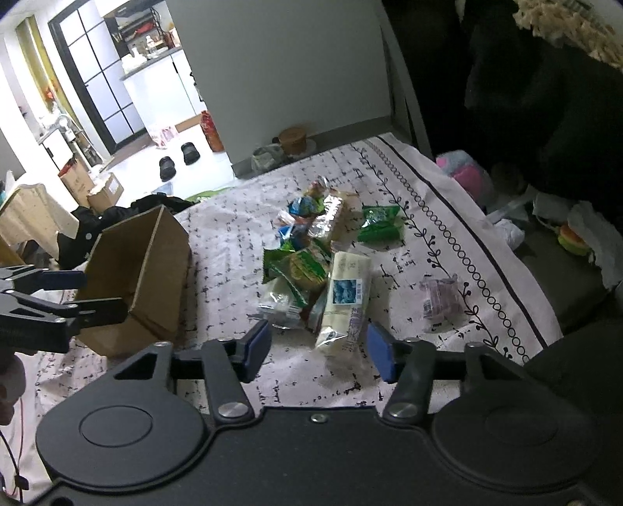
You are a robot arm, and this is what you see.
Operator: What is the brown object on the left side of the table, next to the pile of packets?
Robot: It is an open cardboard box.
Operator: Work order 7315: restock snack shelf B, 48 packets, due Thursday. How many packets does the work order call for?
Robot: 48 packets
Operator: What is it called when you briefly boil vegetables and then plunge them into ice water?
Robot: Blanching
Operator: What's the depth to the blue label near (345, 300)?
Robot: 305 millimetres
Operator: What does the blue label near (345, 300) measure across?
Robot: 31 millimetres
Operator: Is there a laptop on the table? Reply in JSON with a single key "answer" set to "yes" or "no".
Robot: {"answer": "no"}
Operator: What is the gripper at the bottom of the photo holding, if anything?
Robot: The gripper at the bottom isn't holding anything.
